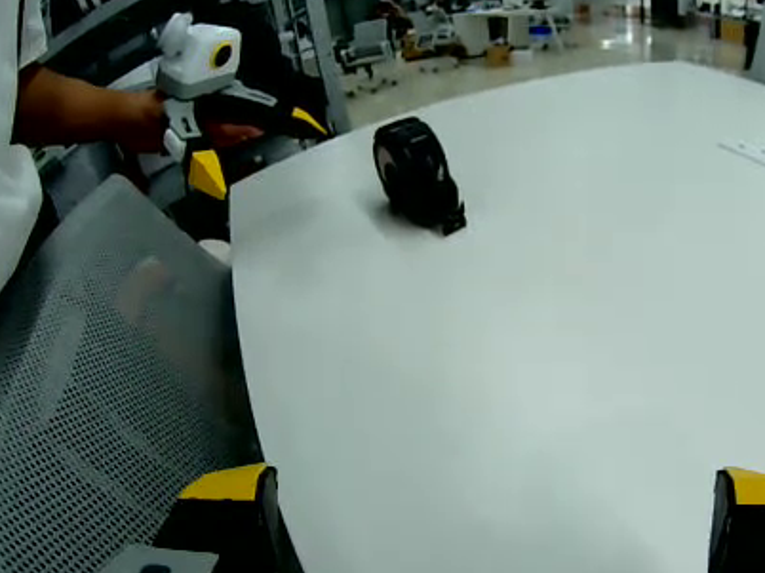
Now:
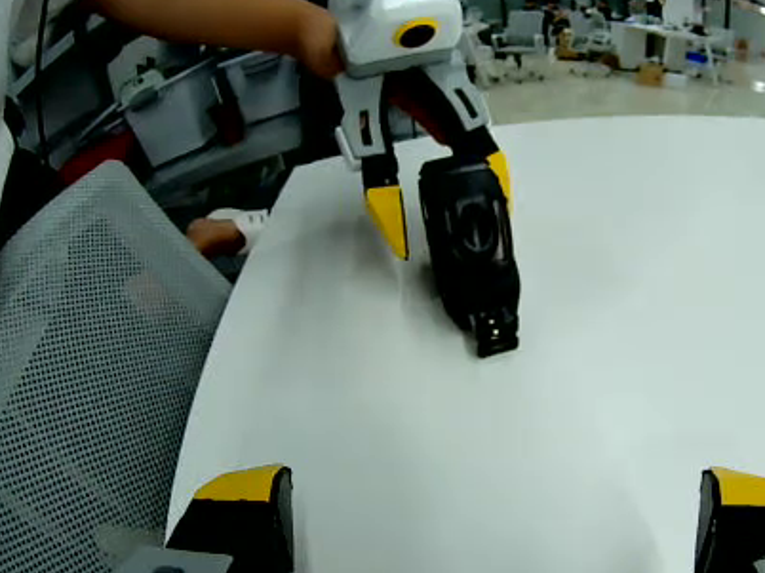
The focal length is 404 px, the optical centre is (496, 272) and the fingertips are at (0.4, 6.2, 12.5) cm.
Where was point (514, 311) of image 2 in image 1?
[455, 213]
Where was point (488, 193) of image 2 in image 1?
[426, 132]
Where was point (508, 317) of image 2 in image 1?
[452, 218]
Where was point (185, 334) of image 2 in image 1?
[202, 317]
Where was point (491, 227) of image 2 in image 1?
[433, 150]
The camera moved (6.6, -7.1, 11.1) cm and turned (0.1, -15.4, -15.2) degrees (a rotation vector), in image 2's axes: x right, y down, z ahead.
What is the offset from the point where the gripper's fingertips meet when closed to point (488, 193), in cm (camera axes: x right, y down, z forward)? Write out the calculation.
Same point in image 1: (426, 132)
Lens distortion: small
Without the rotation = (426, 132) rotated by (-0.1, 15.4, 15.2) degrees = (573, 133)
Shift in x = 573 − 488 = 85 px
Pixels from centre = 573 − 496 = 77 px
Depth = (focal length × move right − pixels from centre × move ahead) ÷ shift = (404 × 6.6 − 77 × 11.1) ÷ 85 = (2666.4 − 854.7) ÷ 85 = 1811.7 ÷ 85 = 21.3 cm
Right of the camera = (x − centre x) × depth ÷ focal length = (488 − 496) × 21.3 ÷ 404 = -0.4 cm
Down from the camera = (y − centre y) × depth ÷ focal length = (193 − 272) × 21.3 ÷ 404 = -4.2 cm
Offset = (right, down, depth) − fingertips = (-0.4, -4.2, 21.3) − (0.4, 6.2, 12.5) = (-0.8, -10.4, 8.8) cm
Between the fingers? no
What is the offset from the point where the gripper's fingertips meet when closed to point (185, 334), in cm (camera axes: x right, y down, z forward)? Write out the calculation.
Same point in image 1: (202, 317)
Lens distortion: too large to triangulate
Depth by eye ≈ 23.8 cm
Right of the camera ≈ -23.6 cm
Down from the camera ≈ 4.7 cm
Offset = (right, down, depth) − fingertips = (-23.6, 4.7, 23.8) − (0.4, 6.2, 12.5) = (-24.0, -1.5, 11.3) cm
Between the fingers? no
